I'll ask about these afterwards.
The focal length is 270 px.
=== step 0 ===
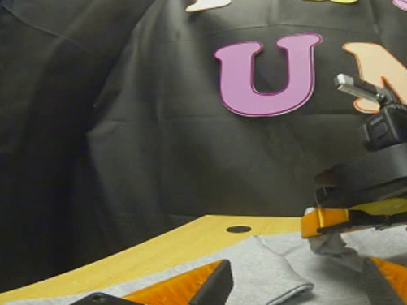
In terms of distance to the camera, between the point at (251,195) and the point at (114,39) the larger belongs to the point at (114,39).
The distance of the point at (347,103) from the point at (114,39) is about 766 mm.
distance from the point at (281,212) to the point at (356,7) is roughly 713 mm
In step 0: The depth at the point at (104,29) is 716 mm.
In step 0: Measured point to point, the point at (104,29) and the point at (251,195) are 742 mm apart.
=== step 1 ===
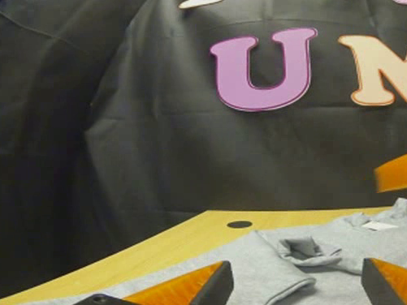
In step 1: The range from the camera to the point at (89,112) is 790 mm.
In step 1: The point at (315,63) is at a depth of 574 mm.
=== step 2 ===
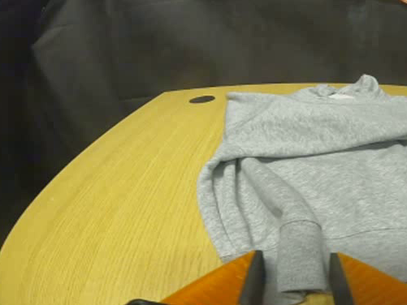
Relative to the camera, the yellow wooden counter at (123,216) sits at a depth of 230 mm.
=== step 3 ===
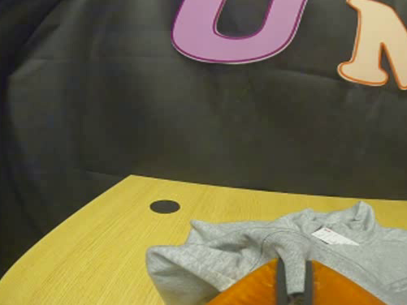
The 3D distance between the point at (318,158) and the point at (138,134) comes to 395 mm.
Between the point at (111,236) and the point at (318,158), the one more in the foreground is the point at (111,236).
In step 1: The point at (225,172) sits 675 mm from the camera.
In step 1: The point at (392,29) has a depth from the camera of 503 mm.
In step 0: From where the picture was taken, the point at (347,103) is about 549 mm away.
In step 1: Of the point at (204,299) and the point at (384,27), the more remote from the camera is the point at (384,27).
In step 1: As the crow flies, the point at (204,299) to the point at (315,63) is 638 mm.
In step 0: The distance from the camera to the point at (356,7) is 559 mm.
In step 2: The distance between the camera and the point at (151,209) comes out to 231 mm.
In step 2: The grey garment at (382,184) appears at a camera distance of 179 mm.
